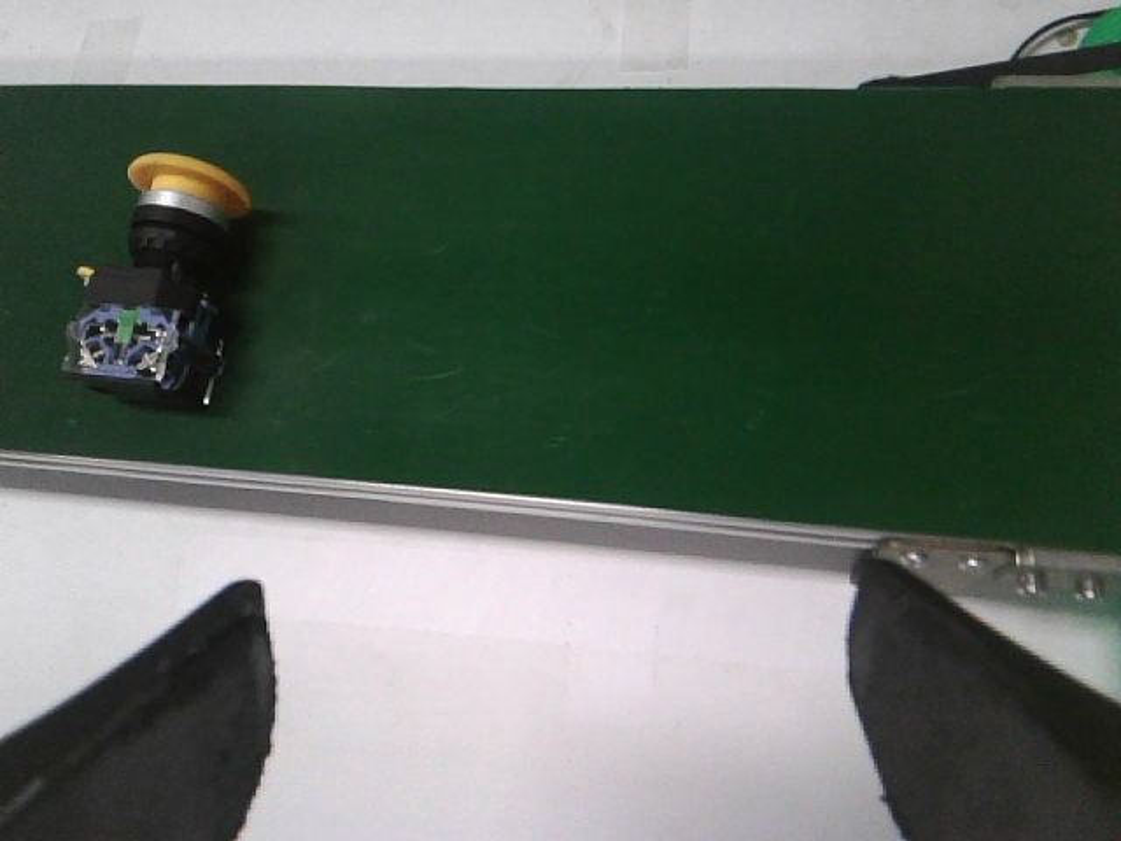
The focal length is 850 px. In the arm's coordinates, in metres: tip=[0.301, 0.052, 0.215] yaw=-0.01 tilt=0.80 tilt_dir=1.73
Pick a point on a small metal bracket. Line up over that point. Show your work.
Small metal bracket: at (964, 568)
Where the gripper would land: (675, 727)
Gap right in the image: about 0.089 m
Gap up in the image: about 0.035 m
Image right, in the arm's axes = (cos(yaw), sin(yaw)) = (cos(-0.01), sin(-0.01)) = (1.000, -0.010)
Image up, in the arm's axes = (-sin(yaw), cos(yaw)) = (0.010, 1.000)
Move = gap right * image right + gap up * image up = 0.089 * (1.000, -0.010) + 0.035 * (0.010, 1.000) = (0.089, 0.034) m
Target = tip + move = (0.301, 0.052) + (0.089, 0.034) = (0.390, 0.086) m
Length of the move = sqrt(0.089^2 + 0.034^2) = 0.095 m
Lined up before moving (within 0.02 m)? 0.095 >= 0.02, so no
